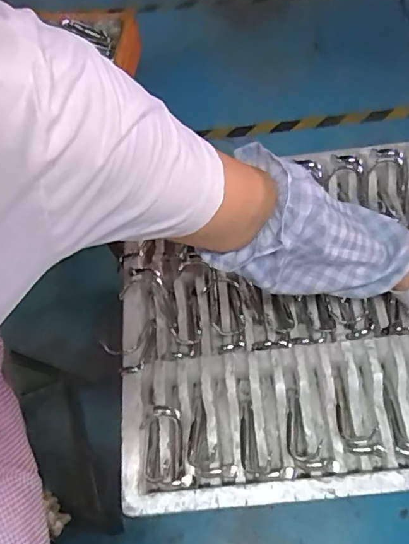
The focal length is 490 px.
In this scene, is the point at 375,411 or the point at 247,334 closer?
the point at 375,411

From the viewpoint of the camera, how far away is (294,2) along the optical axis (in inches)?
77.76

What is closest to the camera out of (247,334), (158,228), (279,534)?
(158,228)

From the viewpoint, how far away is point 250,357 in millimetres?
706

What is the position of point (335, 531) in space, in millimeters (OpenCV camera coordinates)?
(290, 572, 1052)

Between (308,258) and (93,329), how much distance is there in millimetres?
910

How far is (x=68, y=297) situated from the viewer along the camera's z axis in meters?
1.29

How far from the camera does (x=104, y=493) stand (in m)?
1.17

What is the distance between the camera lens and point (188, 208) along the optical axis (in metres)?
0.33

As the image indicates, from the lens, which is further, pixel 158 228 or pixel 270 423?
pixel 270 423

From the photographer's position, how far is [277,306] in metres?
0.76

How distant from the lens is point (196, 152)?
0.33 m

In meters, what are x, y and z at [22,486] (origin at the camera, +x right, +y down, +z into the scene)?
(-0.200, 0.237, 0.545)

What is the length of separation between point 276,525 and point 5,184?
1.08m

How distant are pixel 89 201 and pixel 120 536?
1072 millimetres

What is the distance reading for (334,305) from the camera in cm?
76.2

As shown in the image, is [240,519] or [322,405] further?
[240,519]

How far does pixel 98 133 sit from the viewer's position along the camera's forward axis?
0.807ft

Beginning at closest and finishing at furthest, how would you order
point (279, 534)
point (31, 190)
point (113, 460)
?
point (31, 190) < point (279, 534) < point (113, 460)

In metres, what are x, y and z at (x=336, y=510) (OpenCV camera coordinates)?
(0.292, 0.527, 1.057)

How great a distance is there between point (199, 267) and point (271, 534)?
0.70 m

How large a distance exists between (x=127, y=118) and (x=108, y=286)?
1065mm

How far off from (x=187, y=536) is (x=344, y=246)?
89.9cm
